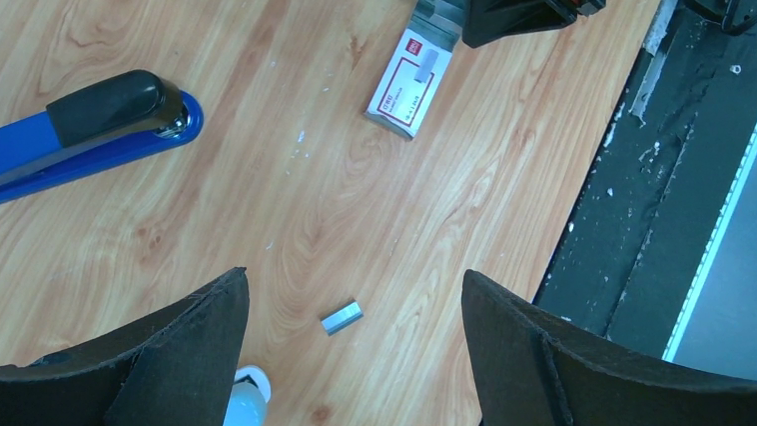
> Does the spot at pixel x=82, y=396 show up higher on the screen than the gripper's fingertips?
No.
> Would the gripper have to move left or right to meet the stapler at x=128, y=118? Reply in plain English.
The side of the gripper that the stapler at x=128, y=118 is on is the left.
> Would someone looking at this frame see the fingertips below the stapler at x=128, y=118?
Yes.
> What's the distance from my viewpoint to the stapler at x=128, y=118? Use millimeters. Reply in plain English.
The scene depth at the stapler at x=128, y=118 is 231 mm.
